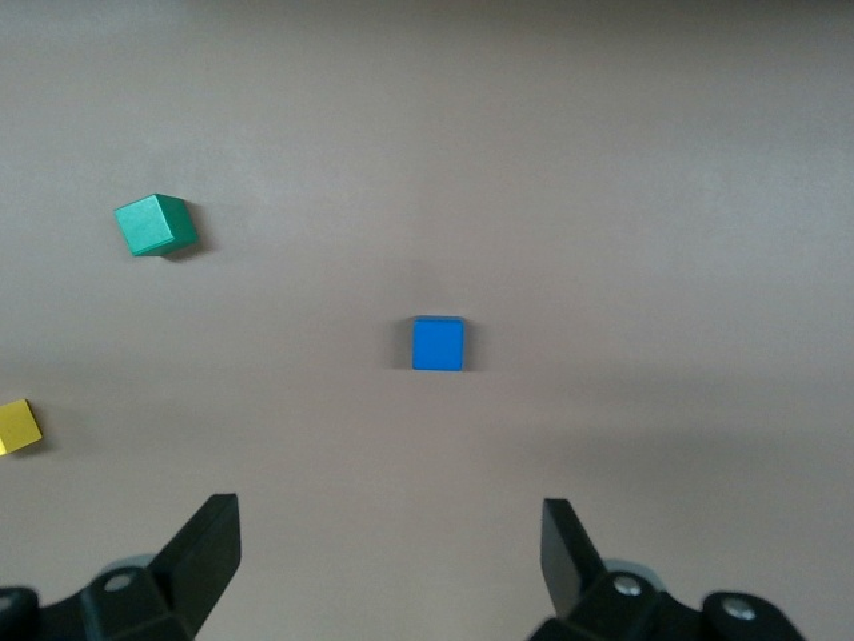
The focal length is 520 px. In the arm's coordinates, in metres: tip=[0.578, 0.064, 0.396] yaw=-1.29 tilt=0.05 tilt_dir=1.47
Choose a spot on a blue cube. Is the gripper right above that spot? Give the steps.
Blue cube: at (439, 342)
Where the gripper would land: (434, 349)
Gap right in the picture ≈ 0.006 m
Gap up in the picture ≈ 0.007 m
Picture right, in the arm's axes = (cos(yaw), sin(yaw)) = (cos(-1.29), sin(-1.29)) = (0.277, -0.961)
Picture up, in the arm's axes = (-sin(yaw), cos(yaw)) = (0.961, 0.277)
Move = gap right × picture right + gap up × picture up = 0.006 × (0.277, -0.961) + 0.007 × (0.961, 0.277) = (0.008, -0.004) m
Target = tip + move = (0.578, 0.064) + (0.008, -0.004) = (0.586, 0.060) m
Distance to move = √(0.008² + (-0.004)²) = 0.009 m
Lined up (within 0.02 m)? 0.009 < 0.02, so yes
